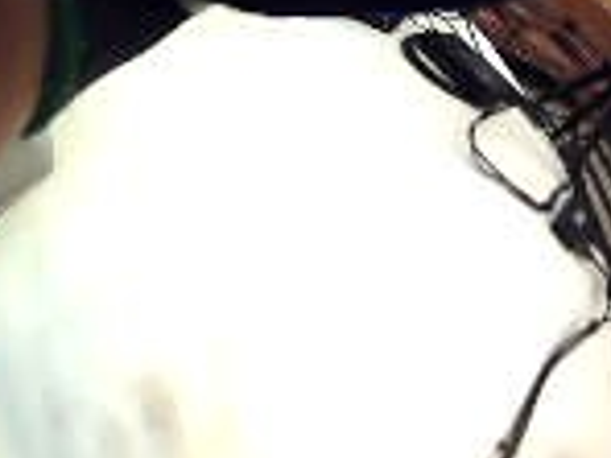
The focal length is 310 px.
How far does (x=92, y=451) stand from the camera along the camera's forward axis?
122 mm

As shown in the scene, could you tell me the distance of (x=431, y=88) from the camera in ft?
1.131

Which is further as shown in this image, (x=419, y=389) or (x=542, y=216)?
(x=542, y=216)

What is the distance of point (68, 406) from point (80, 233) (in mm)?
120

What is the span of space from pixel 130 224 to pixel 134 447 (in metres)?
0.146

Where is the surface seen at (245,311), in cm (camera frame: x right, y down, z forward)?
(-3.6, 4.9, 18.3)

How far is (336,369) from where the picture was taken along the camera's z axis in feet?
0.568

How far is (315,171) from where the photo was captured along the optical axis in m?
0.248

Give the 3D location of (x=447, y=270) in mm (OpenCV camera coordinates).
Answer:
(106, 27, 223)

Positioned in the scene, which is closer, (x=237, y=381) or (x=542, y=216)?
(x=237, y=381)

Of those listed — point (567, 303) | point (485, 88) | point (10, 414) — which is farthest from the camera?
point (485, 88)

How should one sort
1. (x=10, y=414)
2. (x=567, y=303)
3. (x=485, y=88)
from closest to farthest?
(x=10, y=414) < (x=567, y=303) < (x=485, y=88)

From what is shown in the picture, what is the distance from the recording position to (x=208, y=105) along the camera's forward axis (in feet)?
0.893

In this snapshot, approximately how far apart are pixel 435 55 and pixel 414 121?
130 mm

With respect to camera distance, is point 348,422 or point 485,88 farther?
point 485,88

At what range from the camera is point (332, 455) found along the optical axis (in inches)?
5.71

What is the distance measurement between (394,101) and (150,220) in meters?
0.258

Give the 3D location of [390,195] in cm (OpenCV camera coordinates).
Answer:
(6.6, -2.8, 24.8)

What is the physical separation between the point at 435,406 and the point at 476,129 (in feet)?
0.951

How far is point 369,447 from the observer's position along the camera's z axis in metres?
0.151

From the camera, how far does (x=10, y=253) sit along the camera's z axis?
17.6 cm

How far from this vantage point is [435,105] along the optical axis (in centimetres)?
32.8

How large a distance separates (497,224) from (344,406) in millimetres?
207
